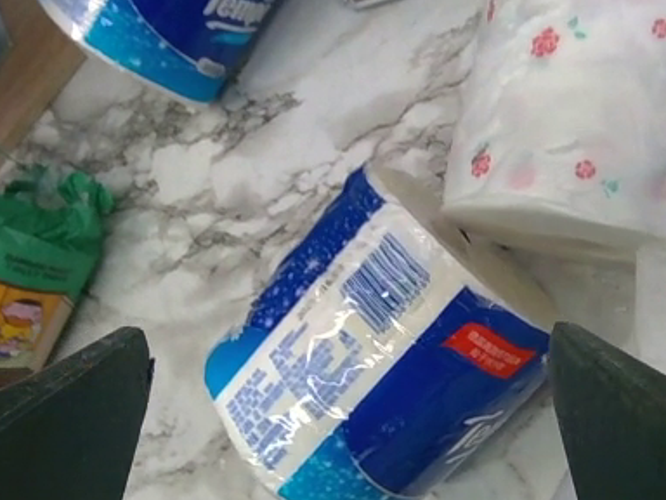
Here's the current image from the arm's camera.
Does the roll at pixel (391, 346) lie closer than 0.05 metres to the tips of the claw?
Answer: No.
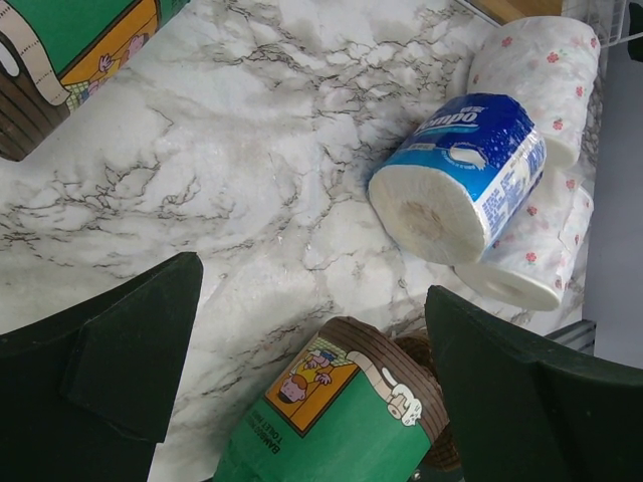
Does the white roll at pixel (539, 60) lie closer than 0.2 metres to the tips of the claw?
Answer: No.
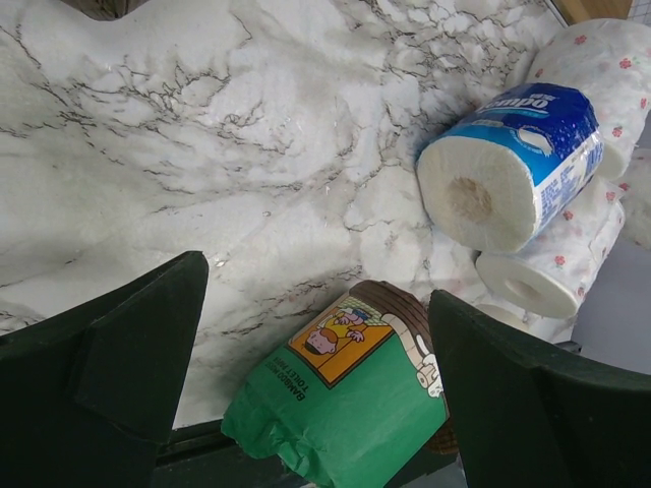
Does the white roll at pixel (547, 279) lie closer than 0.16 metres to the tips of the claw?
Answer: No.
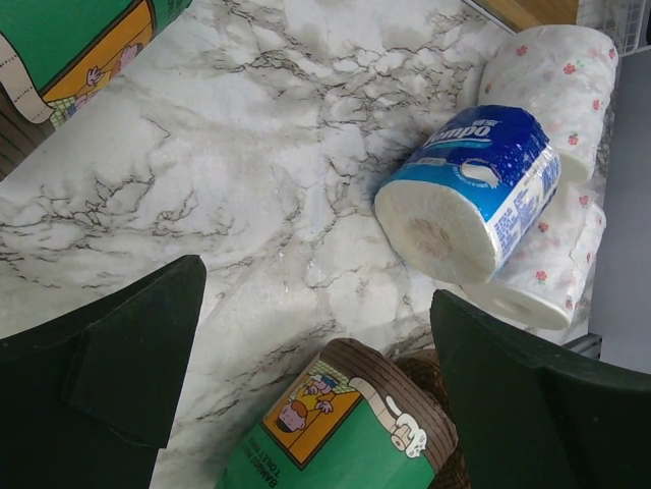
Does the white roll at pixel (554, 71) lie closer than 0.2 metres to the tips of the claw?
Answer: No.
